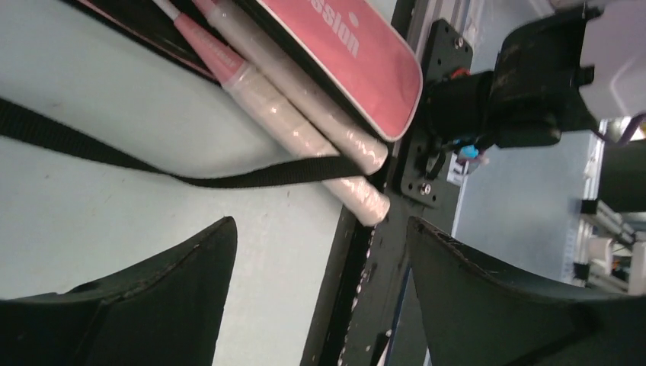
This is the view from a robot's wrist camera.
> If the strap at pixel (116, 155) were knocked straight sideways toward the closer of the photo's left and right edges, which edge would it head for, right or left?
Left
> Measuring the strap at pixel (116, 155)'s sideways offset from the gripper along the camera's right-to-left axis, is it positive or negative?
Positive
